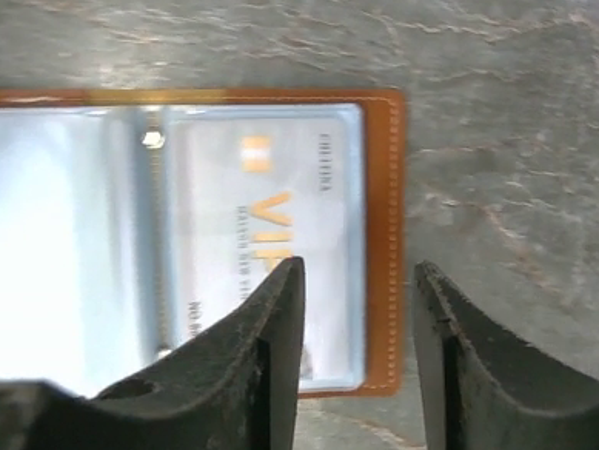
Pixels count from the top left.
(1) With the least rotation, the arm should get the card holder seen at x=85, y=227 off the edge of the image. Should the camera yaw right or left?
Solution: right
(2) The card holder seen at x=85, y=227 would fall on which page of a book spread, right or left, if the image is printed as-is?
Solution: left
